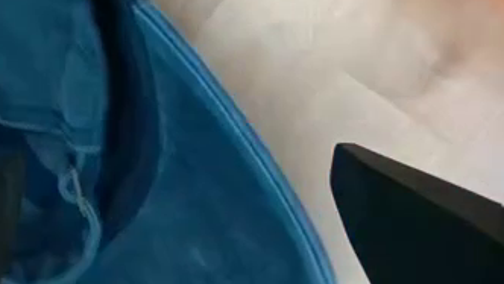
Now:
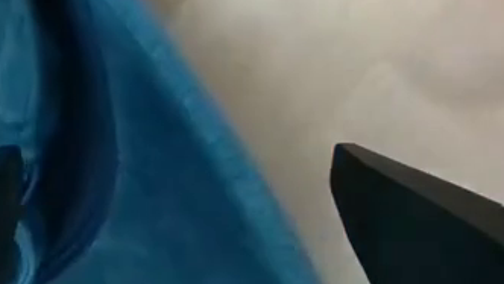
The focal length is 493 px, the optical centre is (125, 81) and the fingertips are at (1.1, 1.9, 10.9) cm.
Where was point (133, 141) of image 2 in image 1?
[175, 136]
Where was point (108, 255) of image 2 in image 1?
[152, 219]
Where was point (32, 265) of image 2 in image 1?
[99, 235]
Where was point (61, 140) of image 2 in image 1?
[112, 139]
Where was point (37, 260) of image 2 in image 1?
[102, 231]
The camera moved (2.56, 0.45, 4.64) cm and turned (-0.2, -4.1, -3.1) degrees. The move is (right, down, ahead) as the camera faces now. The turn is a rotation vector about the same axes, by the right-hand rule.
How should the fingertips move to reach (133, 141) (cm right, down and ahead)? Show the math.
Same point in image 1: (175, 136)
Lens distortion: small
With the camera's turn undone = (175, 136) rotated by (0.2, 4.1, 3.1) degrees = (208, 138)
Shift in x = 208 - 133 = 75 px
Pixels from centre = 208 - 125 = 83 px
Depth = (focal length * move right - pixels from centre * move ahead) / shift = (493 * 2.56 - 83 * 4.64) / 75 = (1262.08 - 385.12) / 75 = 876.96 / 75 = 11.7 cm
Right of the camera = (x - centre x) * depth / focal length = (133 - 125) * 11.7 / 493 = 0.2 cm
Down from the camera = (y - centre y) * depth / focal length = (141 - 81) * 11.7 / 493 = 1.4 cm
From the fingertips = (right, down, depth) - fingertips = (0.2, 1.4, 11.7) - (1.1, 1.9, 10.9) = (-0.9, -0.5, 0.8) cm
Would the fingertips close on that exact spot? maybe
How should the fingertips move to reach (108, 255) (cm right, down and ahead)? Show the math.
Same point in image 1: (152, 219)
Lens distortion: small
With the camera's turn undone = (152, 219) rotated by (0.2, 4.1, 3.1) degrees = (180, 220)
Shift in x = 180 - 108 = 72 px
Pixels from centre = 180 - 125 = 55 px
Depth = (focal length * move right - pixels from centre * move ahead) / shift = (493 * 2.56 - 55 * 4.64) / 72 = (1262.08 - 255.2) / 72 = 1006.88 / 72 = 14.0 cm
Right of the camera = (x - centre x) * depth / focal length = (108 - 125) * 14.0 / 493 = -0.5 cm
Down from the camera = (y - centre y) * depth / focal length = (255 - 81) * 14.0 / 493 = 4.9 cm
From the fingertips = (right, down, depth) - fingertips = (-0.5, 4.9, 14.0) - (1.1, 1.9, 10.9) = (-1.6, 3.0, 3.1) cm
Would the fingertips close on that exact spot? no
